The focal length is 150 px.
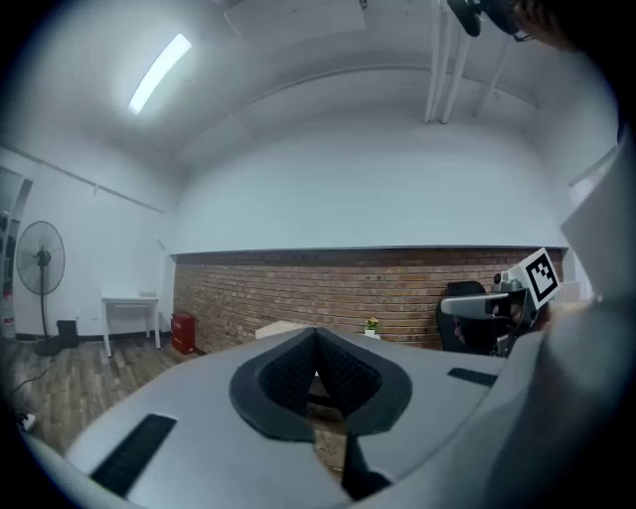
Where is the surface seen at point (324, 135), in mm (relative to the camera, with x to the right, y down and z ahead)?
(112, -1274, 1353)

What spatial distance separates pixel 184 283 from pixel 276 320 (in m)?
1.745

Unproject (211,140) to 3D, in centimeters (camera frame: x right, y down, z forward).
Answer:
(-156.0, -173.8, 168.2)

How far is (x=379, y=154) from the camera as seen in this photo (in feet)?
3.765

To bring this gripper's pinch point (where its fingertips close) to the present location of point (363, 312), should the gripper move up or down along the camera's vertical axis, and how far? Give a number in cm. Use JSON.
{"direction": "down", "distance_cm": 40.5}

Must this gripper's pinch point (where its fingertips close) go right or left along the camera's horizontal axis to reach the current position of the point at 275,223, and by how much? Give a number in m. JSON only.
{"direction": "left", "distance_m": 0.357}

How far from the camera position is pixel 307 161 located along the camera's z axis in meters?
1.355

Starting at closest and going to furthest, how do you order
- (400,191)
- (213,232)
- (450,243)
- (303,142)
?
(450,243)
(400,191)
(303,142)
(213,232)

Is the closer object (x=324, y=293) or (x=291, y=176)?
(x=324, y=293)

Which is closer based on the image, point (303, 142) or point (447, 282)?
point (447, 282)

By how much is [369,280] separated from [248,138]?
7.935 feet

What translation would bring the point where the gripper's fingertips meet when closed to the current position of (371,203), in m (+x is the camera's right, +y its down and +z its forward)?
(0.442, -0.460, 0.994)

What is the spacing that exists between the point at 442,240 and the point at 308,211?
1081 mm

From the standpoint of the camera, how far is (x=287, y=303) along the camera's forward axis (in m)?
1.315

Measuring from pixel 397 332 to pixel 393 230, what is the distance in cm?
79.0

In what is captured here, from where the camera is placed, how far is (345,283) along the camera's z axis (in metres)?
1.199

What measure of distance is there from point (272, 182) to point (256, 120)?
3.493 feet

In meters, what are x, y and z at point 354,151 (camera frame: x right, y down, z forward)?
(0.378, -0.972, 1.223)

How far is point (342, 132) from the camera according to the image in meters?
1.296

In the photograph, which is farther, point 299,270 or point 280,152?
point 280,152

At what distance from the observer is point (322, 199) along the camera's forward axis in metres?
1.234

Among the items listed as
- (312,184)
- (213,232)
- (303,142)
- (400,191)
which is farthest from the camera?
(213,232)

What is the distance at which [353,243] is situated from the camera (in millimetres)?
1095

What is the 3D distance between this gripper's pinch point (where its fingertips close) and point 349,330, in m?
1.184

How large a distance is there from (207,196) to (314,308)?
2074mm

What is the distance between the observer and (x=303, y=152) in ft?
4.562

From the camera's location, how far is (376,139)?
117.7 centimetres
